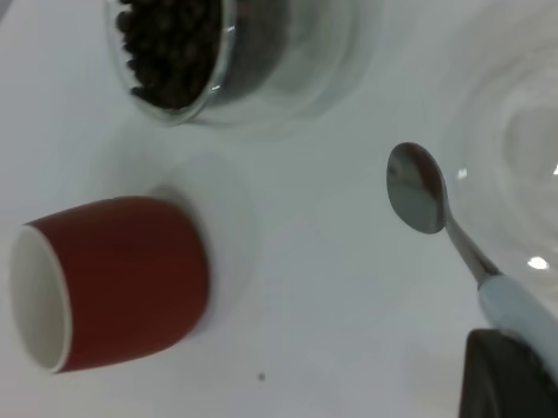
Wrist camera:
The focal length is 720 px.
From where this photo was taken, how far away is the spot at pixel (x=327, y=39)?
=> around 326 millimetres
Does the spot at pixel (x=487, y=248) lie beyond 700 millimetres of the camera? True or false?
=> false
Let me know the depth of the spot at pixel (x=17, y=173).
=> around 597 millimetres
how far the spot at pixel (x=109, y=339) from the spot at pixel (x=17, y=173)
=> around 277 millimetres
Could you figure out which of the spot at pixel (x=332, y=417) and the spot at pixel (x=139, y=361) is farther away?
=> the spot at pixel (x=139, y=361)
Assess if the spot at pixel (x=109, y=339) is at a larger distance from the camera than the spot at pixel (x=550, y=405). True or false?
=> true
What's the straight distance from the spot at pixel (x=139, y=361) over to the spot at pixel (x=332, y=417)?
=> around 178 millimetres
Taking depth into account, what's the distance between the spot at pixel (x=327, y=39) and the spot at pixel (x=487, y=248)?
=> around 117 millimetres
